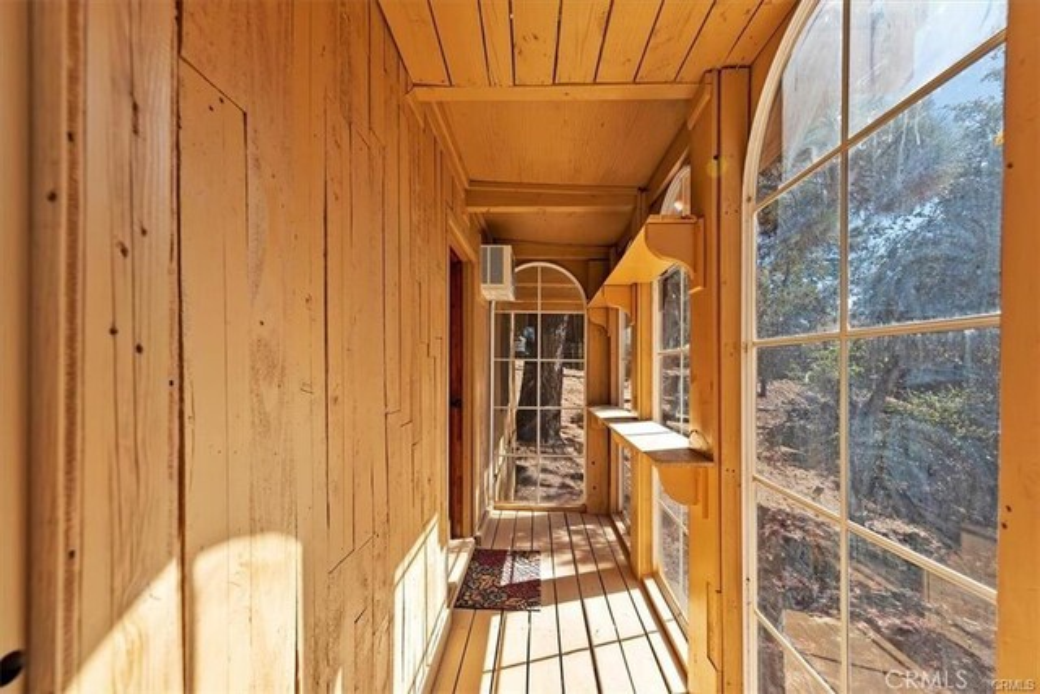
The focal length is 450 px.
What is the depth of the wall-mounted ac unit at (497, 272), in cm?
296.9
